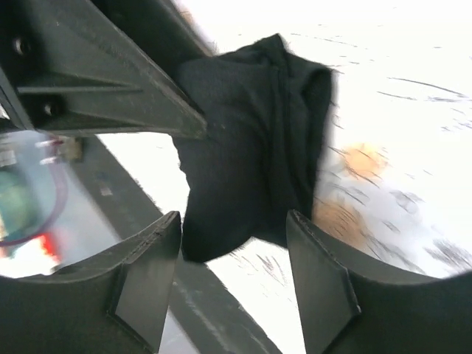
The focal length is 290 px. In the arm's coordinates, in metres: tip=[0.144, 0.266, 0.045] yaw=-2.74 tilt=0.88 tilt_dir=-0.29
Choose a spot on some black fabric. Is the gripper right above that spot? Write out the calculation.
Black fabric: pixel (262, 97)
Going straight down, the gripper lands at: (233, 217)
Offset right in the picture ≈ 0.010 m
Offset up in the picture ≈ 0.059 m
Picture right, in the arm's axes = (cos(yaw), sin(yaw)) = (cos(-2.74), sin(-2.74)) = (-0.920, -0.391)
Picture up, in the arm's axes = (-sin(yaw), cos(yaw)) = (0.391, -0.920)
Move = offset right × picture right + offset up × picture up = 0.010 × (-0.920, -0.391) + 0.059 × (0.391, -0.920) = (0.014, -0.058) m
Goal = tip + move = (0.144, 0.266) + (0.014, -0.058) = (0.158, 0.208) m
Distance to move = √(0.014² + (-0.058)²) = 0.060 m
Lined up (within 0.02 m)? 0.060 ≥ 0.02, so no
